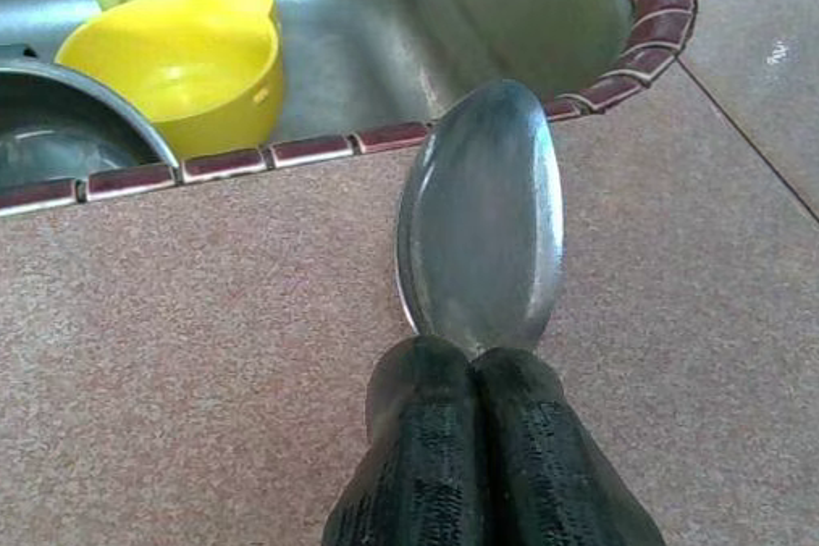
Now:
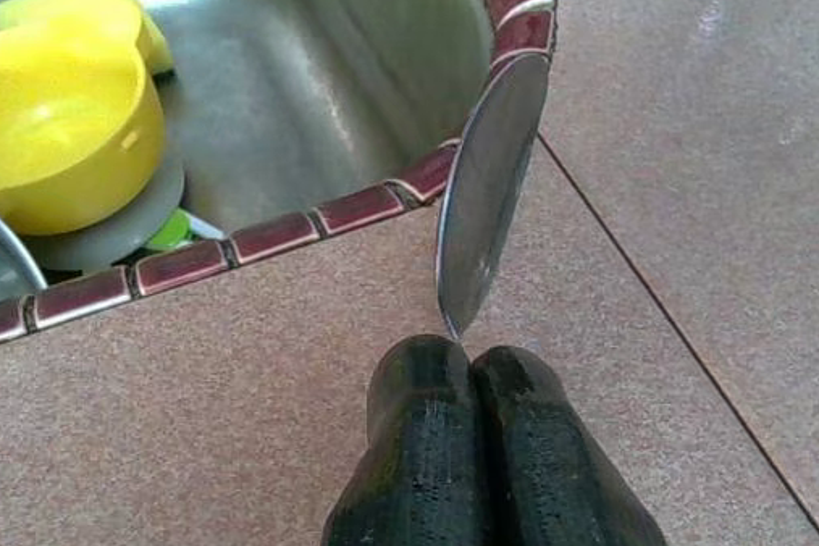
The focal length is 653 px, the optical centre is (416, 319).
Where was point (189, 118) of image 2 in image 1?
[293, 98]
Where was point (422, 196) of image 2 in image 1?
[595, 106]
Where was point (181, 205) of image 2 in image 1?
hidden
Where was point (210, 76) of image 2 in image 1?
[313, 64]
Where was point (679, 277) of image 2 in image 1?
out of view
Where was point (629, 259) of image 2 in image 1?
[778, 169]
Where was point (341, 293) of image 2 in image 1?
hidden
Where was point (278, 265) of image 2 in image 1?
hidden
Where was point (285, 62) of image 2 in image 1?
[383, 57]
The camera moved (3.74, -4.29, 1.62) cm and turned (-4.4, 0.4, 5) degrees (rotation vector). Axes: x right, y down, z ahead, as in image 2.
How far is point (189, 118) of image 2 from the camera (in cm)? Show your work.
Same point in image 1: (293, 98)
Lens distortion: small
With the camera's turn undone = (293, 98) rotated by (4.4, -0.4, -5) degrees = (263, 52)
Shift in x = 263 - 189 = 74 px
Pixels from centre = 263 - 416 = -153 px
Depth = (focal length * move right - pixels from centre * move ahead) / shift = (653 * 3.74 - (-153) * 1.62) / 74 = (2442.22 - (-247.86)) / 74 = 2690.08 / 74 = 36.4 cm
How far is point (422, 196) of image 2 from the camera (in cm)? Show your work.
Same point in image 1: (595, 106)
Lens distortion: small
With the camera's turn undone = (595, 106) rotated by (4.4, -0.4, -5) degrees = (573, 34)
Shift in y = 34 - 196 = -162 px
Pixels from centre = 34 - 319 = -285 px
Depth = (focal length * move down - pixels from centre * move ahead) / shift = (653 * (-4.29) - (-285) * 1.62) / (-162) = (-2801.37 - (-461.7)) / (-162) = -2339.67 / (-162) = 14.4 cm
